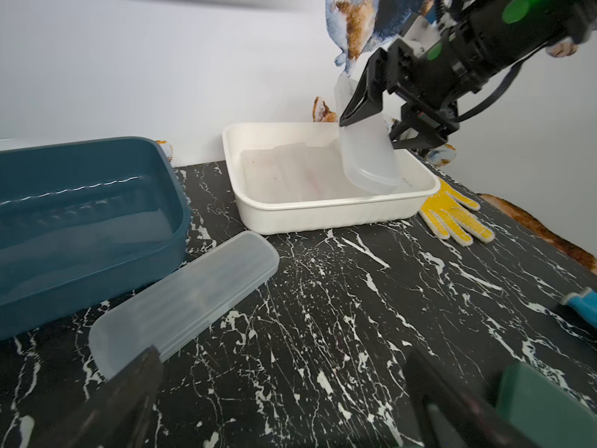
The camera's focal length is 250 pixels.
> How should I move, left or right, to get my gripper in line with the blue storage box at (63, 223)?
Should be left.
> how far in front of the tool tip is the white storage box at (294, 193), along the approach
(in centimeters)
32.7 centimeters ahead.
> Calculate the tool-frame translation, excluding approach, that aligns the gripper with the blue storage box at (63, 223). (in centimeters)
You'd move 31.0 centimeters left and 7.6 centimeters down.
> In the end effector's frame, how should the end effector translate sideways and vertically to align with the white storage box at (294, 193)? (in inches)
It's 0.6 inches right and 2.6 inches down.
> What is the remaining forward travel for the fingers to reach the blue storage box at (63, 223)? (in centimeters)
Still 24.7 centimeters.
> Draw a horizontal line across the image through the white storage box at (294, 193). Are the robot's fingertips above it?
No.
